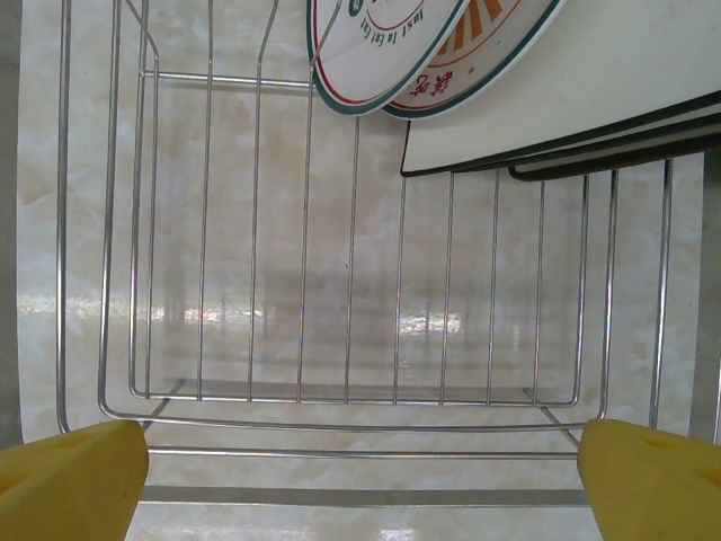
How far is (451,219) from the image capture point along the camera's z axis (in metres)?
0.30

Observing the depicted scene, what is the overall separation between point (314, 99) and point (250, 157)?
5.7 centimetres

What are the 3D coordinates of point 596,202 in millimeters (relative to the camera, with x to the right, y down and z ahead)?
(165, -51, 308)

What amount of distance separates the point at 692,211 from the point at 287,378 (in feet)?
1.01

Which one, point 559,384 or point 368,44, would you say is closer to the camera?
point 368,44

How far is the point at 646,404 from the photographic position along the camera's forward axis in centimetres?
31.3

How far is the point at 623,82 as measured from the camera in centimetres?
16.1

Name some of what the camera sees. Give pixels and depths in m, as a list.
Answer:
- square plates (551, 107): 0.187 m
- round plates (377, 51): 0.225 m

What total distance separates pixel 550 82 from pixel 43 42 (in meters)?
0.31

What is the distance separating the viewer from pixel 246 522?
295mm

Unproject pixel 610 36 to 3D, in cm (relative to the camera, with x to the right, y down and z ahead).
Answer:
(9.5, -9.1, 16.7)

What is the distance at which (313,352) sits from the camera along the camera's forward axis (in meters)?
0.30

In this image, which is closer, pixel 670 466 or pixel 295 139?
pixel 670 466

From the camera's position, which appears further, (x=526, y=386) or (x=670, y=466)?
(x=526, y=386)

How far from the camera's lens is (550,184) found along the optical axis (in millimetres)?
306

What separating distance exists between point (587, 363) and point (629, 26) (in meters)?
0.22

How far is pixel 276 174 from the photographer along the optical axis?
293 millimetres

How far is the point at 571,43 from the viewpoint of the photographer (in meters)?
0.18
